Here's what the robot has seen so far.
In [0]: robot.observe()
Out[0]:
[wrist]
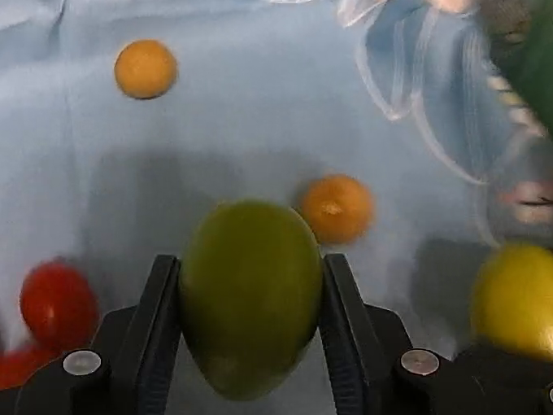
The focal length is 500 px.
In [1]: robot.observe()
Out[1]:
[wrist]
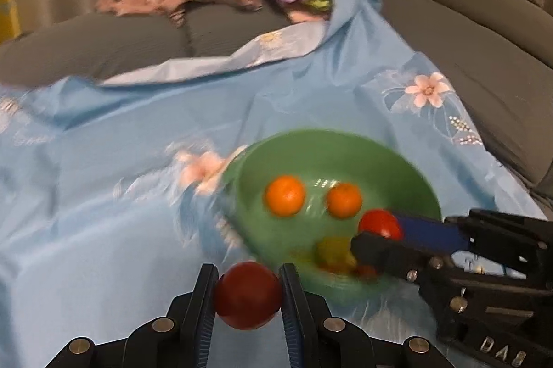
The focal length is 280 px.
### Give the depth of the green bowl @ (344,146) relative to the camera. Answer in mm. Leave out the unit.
327

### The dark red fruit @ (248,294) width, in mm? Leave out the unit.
26

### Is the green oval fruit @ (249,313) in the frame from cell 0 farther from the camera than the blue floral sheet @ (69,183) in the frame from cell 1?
Nope

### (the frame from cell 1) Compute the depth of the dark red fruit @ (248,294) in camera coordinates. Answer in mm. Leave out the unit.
101

